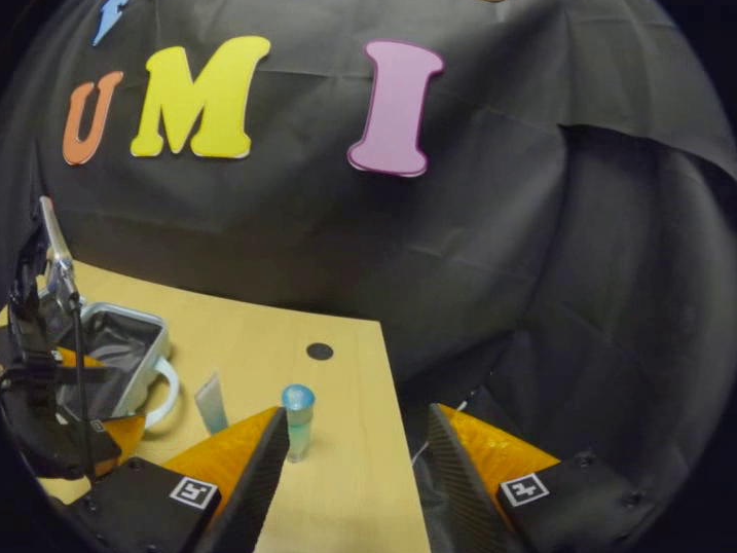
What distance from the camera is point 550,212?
0.709 m

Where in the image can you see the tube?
(211, 402)

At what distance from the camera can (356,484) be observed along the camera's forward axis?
0.380m

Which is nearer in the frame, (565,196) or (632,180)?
(632,180)

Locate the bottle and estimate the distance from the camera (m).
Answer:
[297,419], 0.353 m

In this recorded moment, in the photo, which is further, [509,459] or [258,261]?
[258,261]

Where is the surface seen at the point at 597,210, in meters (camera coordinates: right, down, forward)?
(0.505, -0.171, 0.610)

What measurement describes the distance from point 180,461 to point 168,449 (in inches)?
15.90

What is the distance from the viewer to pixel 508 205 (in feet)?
2.294

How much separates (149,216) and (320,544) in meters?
0.803

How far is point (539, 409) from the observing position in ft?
2.300

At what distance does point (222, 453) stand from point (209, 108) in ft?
2.425

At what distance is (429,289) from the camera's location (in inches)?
30.39

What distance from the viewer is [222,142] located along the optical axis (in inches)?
24.14

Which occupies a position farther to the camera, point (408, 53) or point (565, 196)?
point (565, 196)

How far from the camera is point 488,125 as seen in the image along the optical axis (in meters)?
0.625

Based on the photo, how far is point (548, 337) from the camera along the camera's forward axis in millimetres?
727

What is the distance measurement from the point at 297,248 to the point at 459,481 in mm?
670

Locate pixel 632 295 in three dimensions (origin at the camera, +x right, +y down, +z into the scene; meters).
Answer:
(0.523, 0.034, 0.518)
